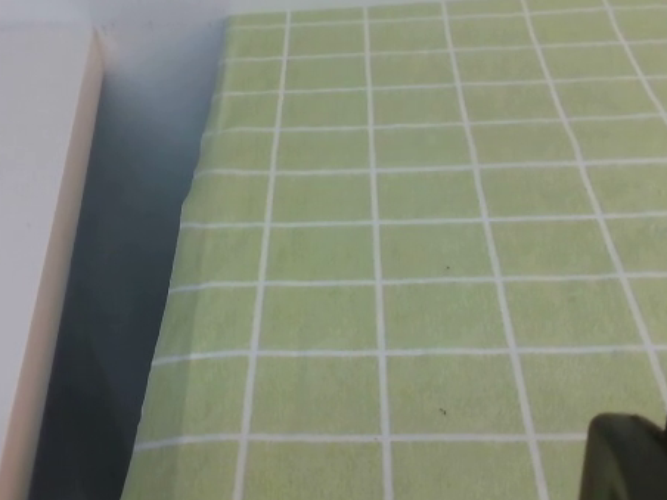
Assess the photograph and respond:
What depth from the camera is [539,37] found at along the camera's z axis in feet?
1.824

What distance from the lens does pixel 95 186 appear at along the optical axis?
0.713 metres

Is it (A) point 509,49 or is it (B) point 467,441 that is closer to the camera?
(B) point 467,441

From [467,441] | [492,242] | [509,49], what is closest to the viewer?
[467,441]

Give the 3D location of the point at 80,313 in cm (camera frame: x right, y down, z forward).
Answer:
(-22.8, 5.7, 79.6)

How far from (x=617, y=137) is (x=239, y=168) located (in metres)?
0.195

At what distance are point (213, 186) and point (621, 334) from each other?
8.21 inches

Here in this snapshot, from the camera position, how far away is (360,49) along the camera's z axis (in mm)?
558

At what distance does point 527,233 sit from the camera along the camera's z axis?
0.410 meters

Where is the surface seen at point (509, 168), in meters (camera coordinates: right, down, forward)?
(0.088, -0.041, 0.451)

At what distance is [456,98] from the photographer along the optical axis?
1.662 feet

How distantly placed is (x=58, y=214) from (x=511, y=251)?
240 millimetres

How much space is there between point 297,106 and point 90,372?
442 millimetres

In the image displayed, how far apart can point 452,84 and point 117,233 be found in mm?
347

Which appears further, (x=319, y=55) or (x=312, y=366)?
(x=319, y=55)

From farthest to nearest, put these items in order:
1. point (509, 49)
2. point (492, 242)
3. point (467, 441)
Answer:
point (509, 49)
point (492, 242)
point (467, 441)

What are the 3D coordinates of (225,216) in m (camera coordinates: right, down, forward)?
(-0.053, -0.017, 0.431)

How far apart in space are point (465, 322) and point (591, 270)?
0.210 feet

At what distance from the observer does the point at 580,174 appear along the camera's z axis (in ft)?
1.454

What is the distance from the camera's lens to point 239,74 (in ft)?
1.775

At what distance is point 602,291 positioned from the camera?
0.378 m

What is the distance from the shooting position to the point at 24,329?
403mm

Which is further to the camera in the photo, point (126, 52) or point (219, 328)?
point (126, 52)
